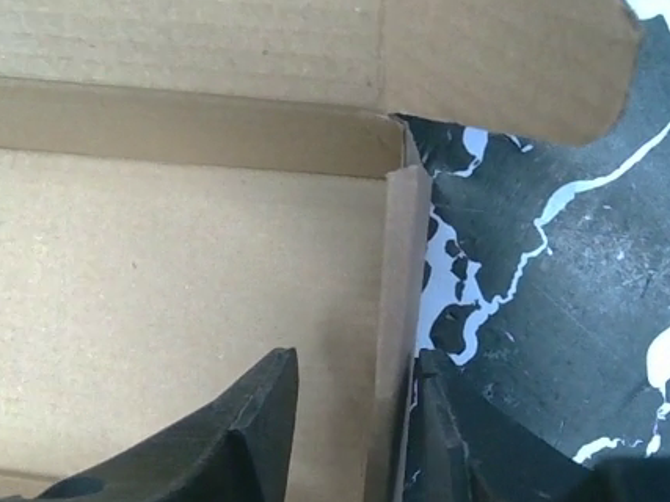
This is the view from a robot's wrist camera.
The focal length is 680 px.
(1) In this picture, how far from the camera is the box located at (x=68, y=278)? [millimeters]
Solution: Its depth is about 187 millimetres.
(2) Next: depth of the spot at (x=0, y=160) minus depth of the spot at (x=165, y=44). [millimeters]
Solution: Just about 77 millimetres.
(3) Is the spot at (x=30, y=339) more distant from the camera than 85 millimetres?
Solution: Yes
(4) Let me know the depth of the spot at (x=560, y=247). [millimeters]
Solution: I'd estimate 162 millimetres.
